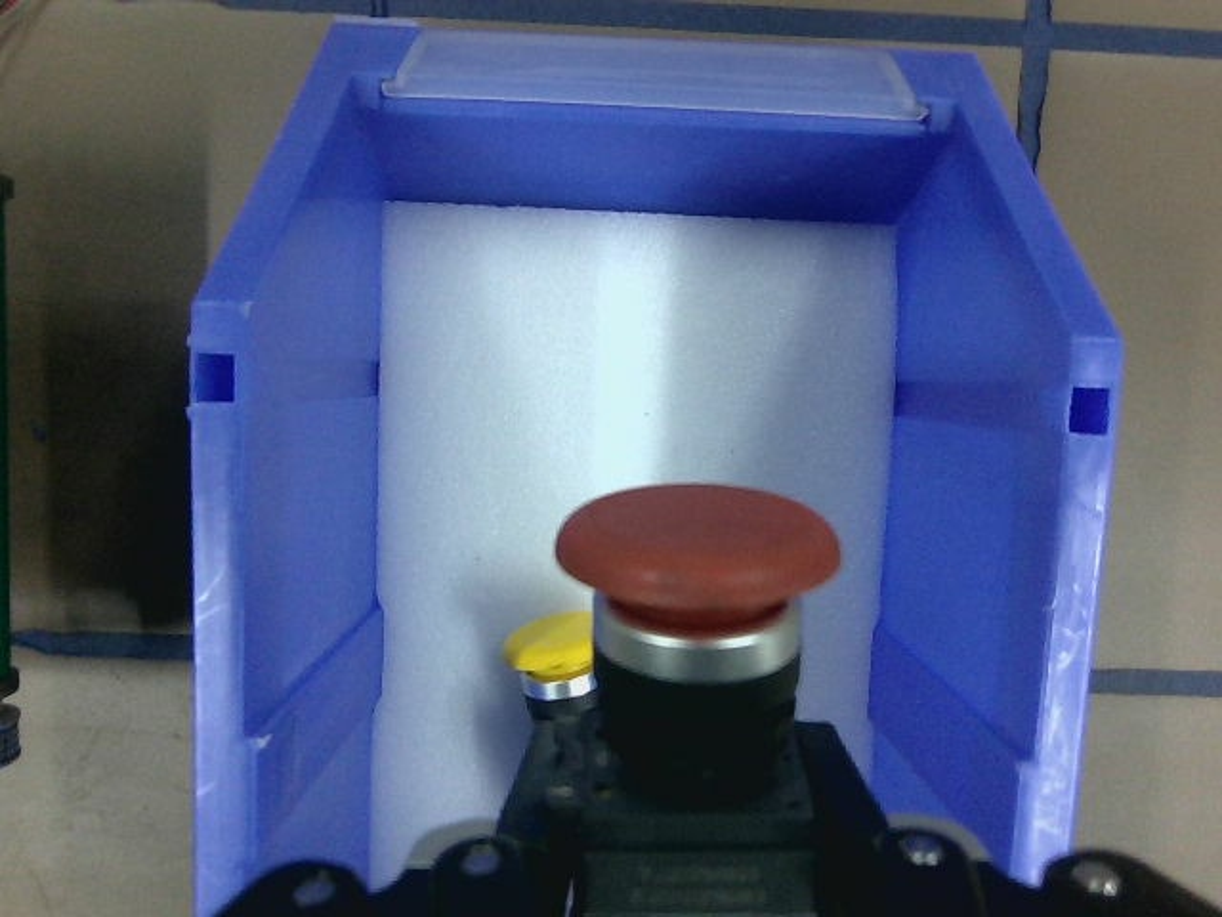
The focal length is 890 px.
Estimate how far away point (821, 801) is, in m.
0.128
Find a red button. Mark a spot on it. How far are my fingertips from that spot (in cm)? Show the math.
Where the fingertips would meet: at (680, 778), depth ≈ 16.0 cm
Red button: at (694, 558), depth ≈ 12.8 cm
Ahead = object depth - fingertip depth = 12.8 - 16.0 = -3.2 cm
Right of the fingertips ≈ 0.0 cm
Down from the fingertips ≈ -4.3 cm
Straight-line distance = sqrt(ahead^2 + right^2 + down^2) = sqrt((-3.2)^2 + 0.0^2 + (-4.3)^2) = 5.4 cm
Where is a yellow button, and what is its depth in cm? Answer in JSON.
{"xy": [554, 648], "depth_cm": 27.7}
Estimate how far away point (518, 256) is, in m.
0.298
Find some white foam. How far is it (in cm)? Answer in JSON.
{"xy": [575, 358], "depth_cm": 30.1}
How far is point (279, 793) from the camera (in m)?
0.218
